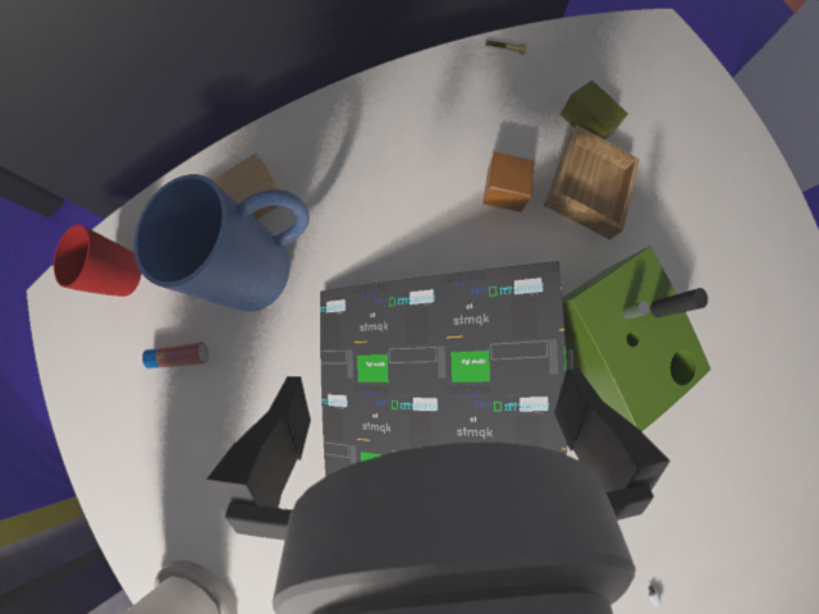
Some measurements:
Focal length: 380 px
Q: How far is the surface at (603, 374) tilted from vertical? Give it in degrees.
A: ~1 degree
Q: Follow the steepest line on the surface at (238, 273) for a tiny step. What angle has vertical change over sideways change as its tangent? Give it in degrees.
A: ~90 degrees
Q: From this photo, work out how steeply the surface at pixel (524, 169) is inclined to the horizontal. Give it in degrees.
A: ~0 degrees
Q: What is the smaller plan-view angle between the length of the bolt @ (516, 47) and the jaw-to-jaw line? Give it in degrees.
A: ~9 degrees
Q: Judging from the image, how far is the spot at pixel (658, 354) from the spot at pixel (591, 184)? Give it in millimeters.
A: ~164 millimeters
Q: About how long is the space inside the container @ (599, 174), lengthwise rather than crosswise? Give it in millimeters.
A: ~70 millimeters
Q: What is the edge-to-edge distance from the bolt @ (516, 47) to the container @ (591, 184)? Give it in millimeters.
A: ~109 millimeters
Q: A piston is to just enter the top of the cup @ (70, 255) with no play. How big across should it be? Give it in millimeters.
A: ~52 millimeters
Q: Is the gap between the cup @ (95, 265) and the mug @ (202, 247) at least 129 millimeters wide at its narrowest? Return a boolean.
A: False
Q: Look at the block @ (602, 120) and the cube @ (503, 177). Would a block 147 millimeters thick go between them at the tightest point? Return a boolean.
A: False
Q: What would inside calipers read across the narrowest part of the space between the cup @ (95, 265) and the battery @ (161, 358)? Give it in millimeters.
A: ~62 millimeters
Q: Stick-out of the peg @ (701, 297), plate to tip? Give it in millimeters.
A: ~48 millimeters
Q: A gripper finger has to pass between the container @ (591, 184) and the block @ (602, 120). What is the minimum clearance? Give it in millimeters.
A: ~5 millimeters
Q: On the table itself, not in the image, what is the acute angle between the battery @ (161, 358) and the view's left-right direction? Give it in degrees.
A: ~7 degrees
